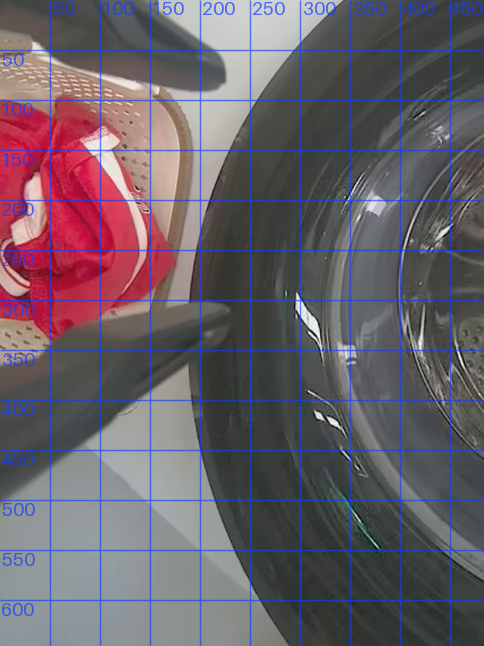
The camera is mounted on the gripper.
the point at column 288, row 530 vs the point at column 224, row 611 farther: the point at column 224, row 611
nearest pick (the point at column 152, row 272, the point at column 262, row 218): the point at column 262, row 218
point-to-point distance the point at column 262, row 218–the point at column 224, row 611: 96.3 cm
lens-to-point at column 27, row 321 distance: 55.7 cm
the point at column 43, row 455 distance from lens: 6.9 cm
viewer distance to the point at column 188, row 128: 47.8 cm
